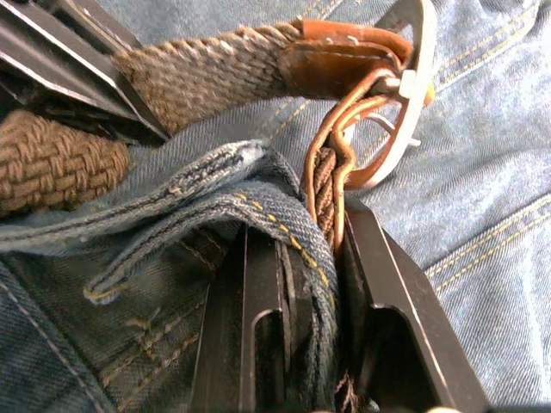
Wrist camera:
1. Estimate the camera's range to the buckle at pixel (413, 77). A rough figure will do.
Approx. 0.07 m.
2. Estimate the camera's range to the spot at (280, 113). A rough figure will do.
Approx. 0.13 m.
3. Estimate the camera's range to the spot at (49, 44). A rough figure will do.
Approx. 0.08 m.
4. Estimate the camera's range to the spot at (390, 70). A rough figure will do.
Approx. 0.07 m.
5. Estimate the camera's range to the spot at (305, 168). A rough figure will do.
Approx. 0.07 m.
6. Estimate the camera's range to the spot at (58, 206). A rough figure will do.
Approx. 0.08 m.
